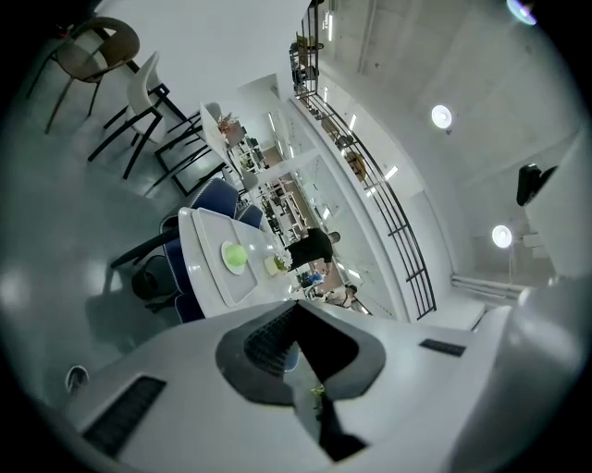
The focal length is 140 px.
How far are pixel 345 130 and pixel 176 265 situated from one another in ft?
16.964

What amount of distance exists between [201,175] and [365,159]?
398.2 centimetres

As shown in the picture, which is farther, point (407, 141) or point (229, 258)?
point (407, 141)

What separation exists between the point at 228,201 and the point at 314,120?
4087 mm

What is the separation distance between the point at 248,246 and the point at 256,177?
6.060ft

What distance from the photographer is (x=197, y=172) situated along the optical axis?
77.69 inches

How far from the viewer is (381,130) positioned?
377.5cm

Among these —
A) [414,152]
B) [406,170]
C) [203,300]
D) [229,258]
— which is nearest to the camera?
[203,300]

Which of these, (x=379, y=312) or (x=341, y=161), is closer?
(x=341, y=161)

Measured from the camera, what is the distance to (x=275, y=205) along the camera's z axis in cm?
346.9

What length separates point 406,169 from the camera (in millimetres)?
3662

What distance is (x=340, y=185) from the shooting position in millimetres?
3122

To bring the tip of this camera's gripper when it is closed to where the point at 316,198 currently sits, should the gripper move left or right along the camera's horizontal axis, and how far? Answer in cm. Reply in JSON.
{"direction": "right", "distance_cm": 53.0}

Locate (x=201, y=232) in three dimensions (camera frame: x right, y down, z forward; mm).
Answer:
(-350, -2, 468)

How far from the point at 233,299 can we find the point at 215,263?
15.5 cm

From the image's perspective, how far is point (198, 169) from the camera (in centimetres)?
202.5

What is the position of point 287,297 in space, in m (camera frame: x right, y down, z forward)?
(-0.060, 0.541, 1.091)

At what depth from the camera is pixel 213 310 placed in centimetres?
37.4

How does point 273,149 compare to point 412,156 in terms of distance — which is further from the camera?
point 273,149

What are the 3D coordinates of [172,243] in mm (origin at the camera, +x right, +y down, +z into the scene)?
(-664, 58, 618)

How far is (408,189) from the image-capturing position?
3.967m

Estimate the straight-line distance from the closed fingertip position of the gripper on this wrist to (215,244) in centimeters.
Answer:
52.9

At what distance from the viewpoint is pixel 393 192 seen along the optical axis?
3.094m

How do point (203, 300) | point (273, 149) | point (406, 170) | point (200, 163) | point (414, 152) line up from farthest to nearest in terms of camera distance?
point (273, 149) > point (406, 170) > point (414, 152) > point (200, 163) > point (203, 300)

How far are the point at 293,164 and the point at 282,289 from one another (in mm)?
3084

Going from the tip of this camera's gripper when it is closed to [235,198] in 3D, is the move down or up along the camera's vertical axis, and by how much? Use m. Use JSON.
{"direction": "up", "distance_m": 0.287}

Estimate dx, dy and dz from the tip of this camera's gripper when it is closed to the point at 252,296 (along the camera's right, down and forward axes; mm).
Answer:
(-204, 247, 503)
